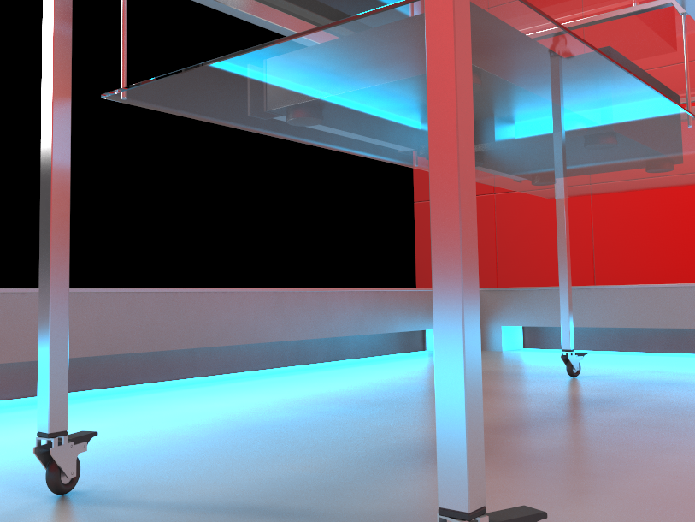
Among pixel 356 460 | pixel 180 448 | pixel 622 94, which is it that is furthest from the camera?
pixel 180 448

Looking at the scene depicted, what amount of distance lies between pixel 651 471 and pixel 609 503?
7.1 inches

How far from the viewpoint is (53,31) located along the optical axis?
34.0 inches

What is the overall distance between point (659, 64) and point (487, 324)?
1.68 meters

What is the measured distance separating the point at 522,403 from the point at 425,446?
1.66 feet

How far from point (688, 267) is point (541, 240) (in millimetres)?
688

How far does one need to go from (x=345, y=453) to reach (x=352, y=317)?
1.36 meters

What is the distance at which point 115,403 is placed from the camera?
1644 mm

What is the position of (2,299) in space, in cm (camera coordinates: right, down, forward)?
(-70, 8, 152)

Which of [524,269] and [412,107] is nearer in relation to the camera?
[412,107]

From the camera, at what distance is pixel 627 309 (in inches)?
109

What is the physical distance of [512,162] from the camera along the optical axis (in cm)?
146

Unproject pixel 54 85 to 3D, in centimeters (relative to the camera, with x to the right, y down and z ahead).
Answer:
(-34, -20, 86)

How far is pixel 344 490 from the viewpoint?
0.89 meters

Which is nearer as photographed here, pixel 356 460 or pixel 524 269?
pixel 356 460

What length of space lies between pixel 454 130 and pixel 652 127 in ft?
2.50

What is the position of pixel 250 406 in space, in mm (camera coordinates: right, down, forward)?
(-204, 302, 1587)

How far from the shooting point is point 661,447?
1127 millimetres

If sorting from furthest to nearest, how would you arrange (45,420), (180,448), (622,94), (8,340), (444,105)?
(8,340) > (180,448) > (622,94) > (45,420) > (444,105)

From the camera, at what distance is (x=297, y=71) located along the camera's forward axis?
2.76ft

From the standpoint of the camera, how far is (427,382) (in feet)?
6.56

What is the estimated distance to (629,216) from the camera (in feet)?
11.7
